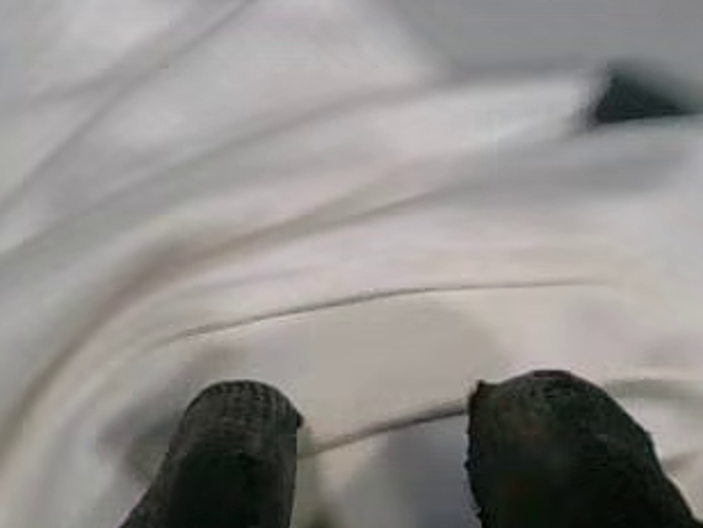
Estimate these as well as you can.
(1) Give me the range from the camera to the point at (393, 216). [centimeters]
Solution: 13.1
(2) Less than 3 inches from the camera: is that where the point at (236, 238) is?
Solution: No.
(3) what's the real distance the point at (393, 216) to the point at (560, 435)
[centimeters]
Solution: 5.2
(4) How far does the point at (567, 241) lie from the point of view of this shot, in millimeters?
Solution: 139
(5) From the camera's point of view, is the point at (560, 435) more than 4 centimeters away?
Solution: Yes.
